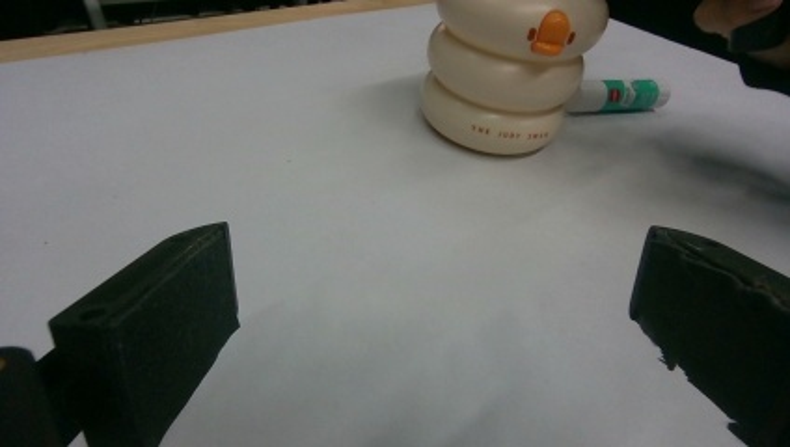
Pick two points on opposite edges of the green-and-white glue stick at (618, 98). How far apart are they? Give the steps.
Real span ≈ 2.6 cm
Edges: (618, 81), (618, 112)
Apparent span = 112 − 81 = 31 px
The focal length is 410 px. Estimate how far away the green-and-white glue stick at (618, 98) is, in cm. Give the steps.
Distance from the camera = focal length × real span ÷ apparent span = 410 × 2.6 ÷ 31 = 34.4 cm
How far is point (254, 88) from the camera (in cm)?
30.3
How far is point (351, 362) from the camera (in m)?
0.16
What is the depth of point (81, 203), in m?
0.20
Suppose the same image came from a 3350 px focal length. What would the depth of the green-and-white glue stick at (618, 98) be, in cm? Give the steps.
Distance from the camera = focal length × real span ÷ apparent span = 3350 × 2.6 ÷ 31 = 281.0 cm
